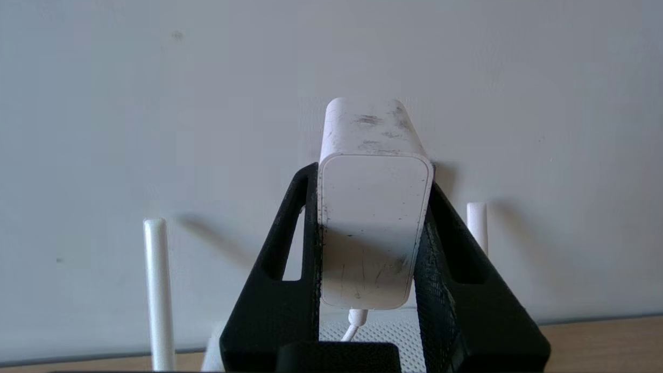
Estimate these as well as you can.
What's the distance from my viewpoint to the small white rounded-cube adapter at [372, 230]? Measure in inches. 4.1
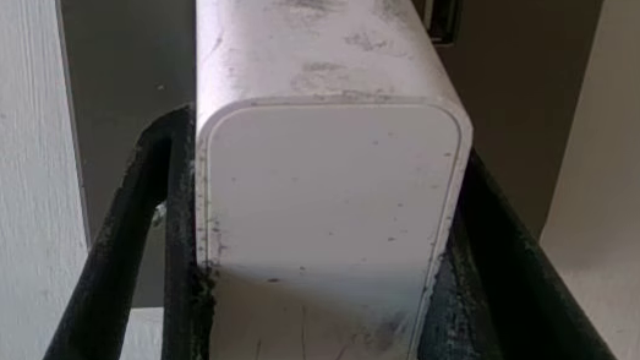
What's the distance from my viewpoint to the white adapter at [331, 206]? Measure in inches. 3.8
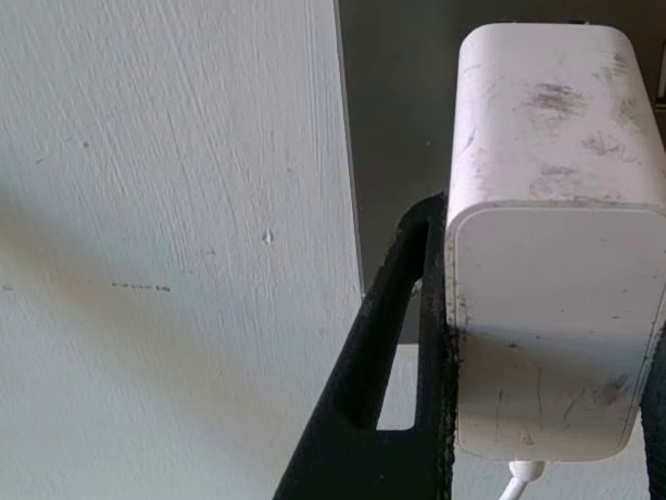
What's the distance from my viewpoint to the white adapter at [565, 286]? Measure in inches. 3.6
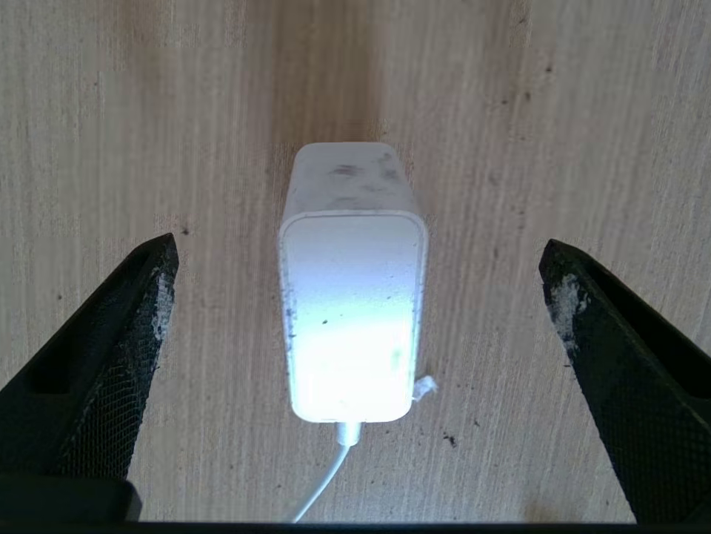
What's the distance from my viewpoint to point [395, 114]? Measure in inches. 6.8
